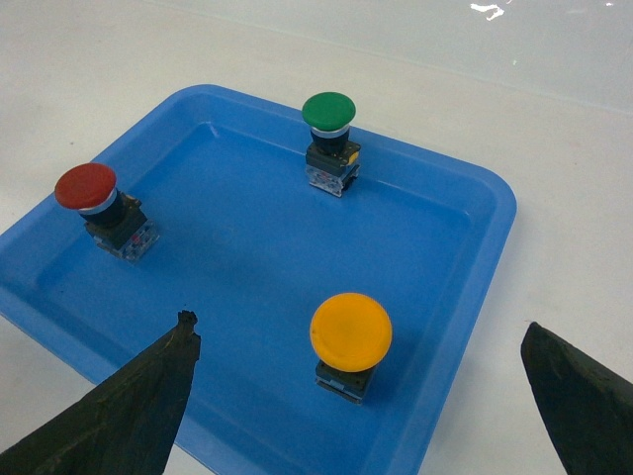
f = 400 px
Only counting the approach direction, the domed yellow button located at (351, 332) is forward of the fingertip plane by 6.3 cm.
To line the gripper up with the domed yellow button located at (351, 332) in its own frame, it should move 0.4 cm to the right and 5.5 cm down.
